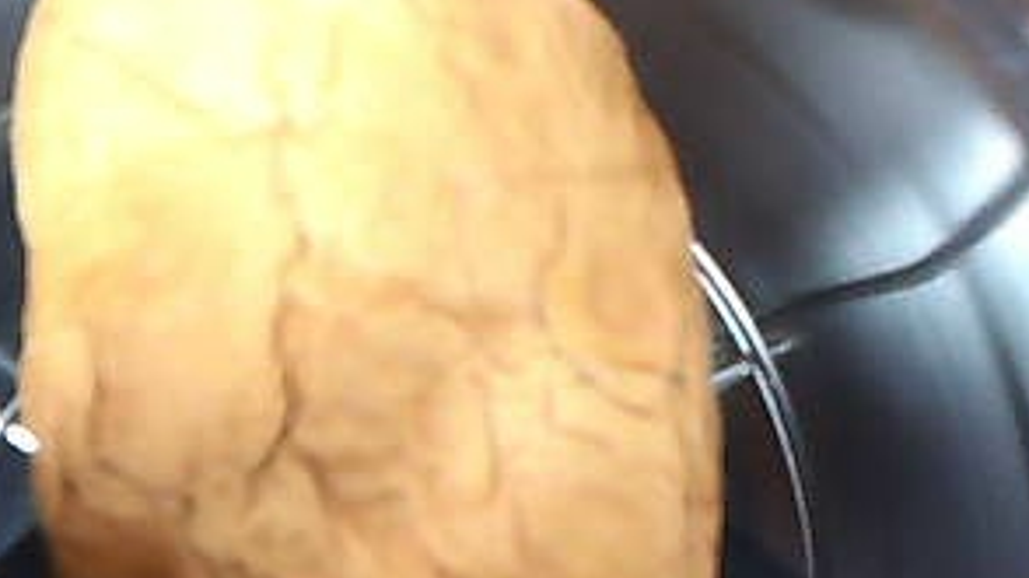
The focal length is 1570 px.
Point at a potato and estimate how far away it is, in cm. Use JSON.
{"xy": [365, 401], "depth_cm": 9.7}
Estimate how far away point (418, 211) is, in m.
0.10
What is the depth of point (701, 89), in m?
0.17
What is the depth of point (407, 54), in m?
0.10
